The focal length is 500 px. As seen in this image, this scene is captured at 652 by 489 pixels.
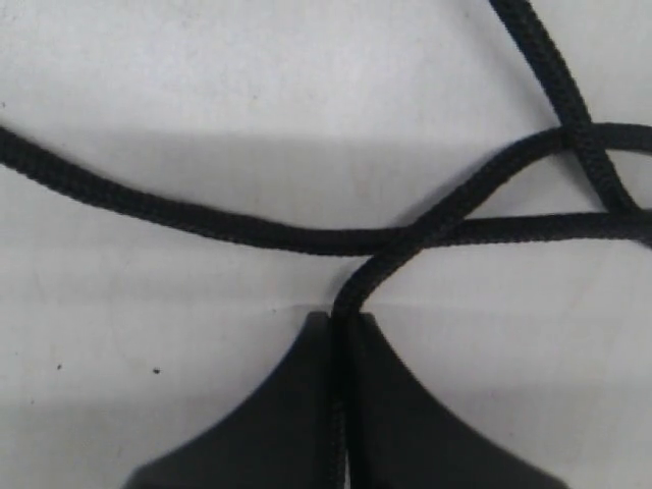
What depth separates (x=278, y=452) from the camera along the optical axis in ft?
0.202

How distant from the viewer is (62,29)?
0.109 m

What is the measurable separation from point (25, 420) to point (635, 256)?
0.537ft

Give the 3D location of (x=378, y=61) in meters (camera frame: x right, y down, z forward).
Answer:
(0.013, -0.039, 0.119)

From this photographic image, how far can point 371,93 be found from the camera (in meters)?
0.121

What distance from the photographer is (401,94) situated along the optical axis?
122 millimetres

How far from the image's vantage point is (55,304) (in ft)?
0.393

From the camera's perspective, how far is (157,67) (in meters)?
0.113

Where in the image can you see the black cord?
(590, 143)

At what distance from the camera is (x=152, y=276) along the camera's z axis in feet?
0.399

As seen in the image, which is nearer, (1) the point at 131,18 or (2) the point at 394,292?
(1) the point at 131,18

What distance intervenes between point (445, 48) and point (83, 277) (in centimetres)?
10.2

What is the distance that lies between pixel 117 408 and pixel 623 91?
0.496 ft

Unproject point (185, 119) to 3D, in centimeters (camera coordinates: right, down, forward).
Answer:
(-3.2, -2.4, 11.6)

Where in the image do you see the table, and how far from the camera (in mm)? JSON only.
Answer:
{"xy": [154, 83], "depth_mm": 114}

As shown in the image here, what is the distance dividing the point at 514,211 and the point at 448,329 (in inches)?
1.41

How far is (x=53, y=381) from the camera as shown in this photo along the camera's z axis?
0.123m
